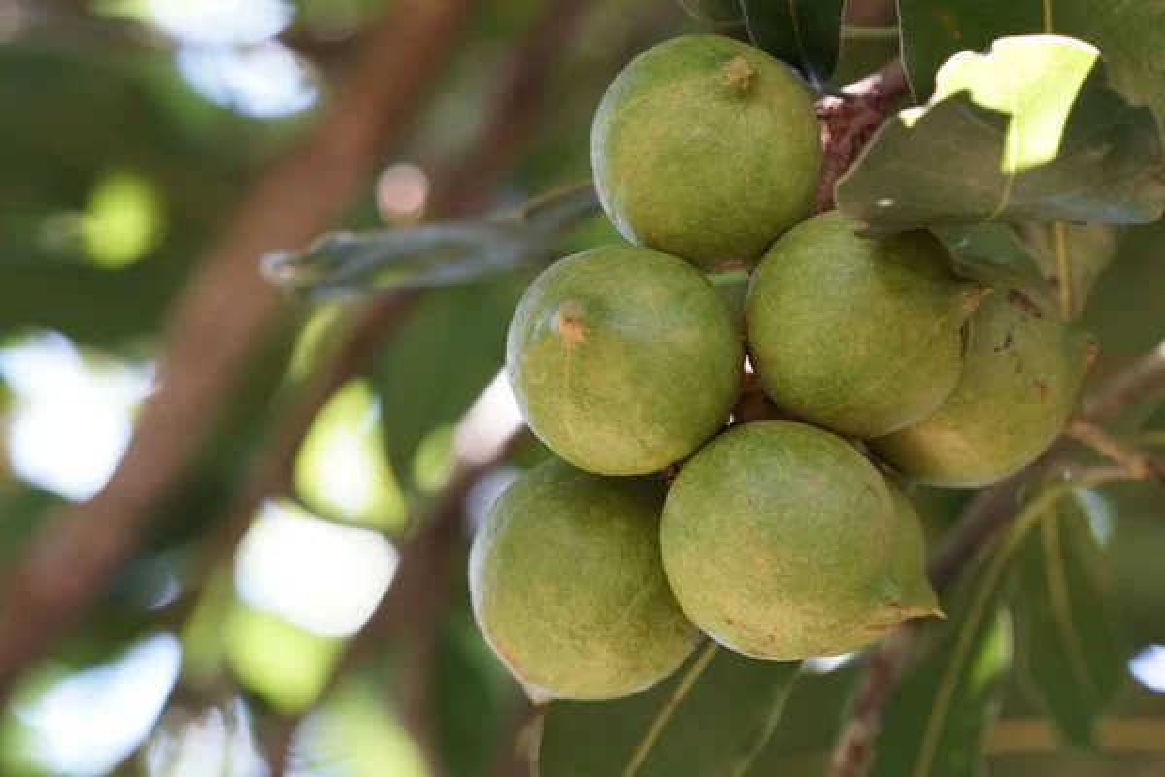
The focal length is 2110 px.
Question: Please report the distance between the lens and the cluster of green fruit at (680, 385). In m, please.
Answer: 0.267 metres.

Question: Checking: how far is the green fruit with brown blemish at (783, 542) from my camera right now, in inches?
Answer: 10.2 inches.

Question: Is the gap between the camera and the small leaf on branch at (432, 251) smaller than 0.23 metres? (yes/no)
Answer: No.

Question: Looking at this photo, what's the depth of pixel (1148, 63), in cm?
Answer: 27.9 centimetres.

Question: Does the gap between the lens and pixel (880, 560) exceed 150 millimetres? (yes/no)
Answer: Yes.

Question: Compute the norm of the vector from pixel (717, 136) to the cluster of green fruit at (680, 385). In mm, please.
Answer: 36 millimetres.

